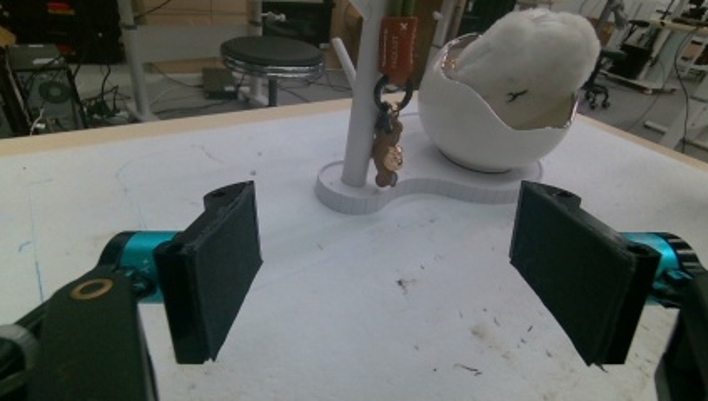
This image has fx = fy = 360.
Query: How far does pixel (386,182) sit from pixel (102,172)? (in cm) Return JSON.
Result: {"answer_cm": 21.9}
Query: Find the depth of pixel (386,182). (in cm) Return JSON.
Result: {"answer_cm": 28.4}
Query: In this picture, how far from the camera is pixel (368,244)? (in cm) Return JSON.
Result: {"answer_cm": 25.2}
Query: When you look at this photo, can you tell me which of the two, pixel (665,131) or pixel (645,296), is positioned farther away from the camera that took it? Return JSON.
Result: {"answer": "pixel (665,131)"}
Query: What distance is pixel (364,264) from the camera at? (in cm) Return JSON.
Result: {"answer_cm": 23.5}
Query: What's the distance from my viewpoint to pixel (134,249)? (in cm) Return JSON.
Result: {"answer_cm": 7.6}
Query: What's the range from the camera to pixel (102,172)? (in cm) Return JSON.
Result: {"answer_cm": 27.6}
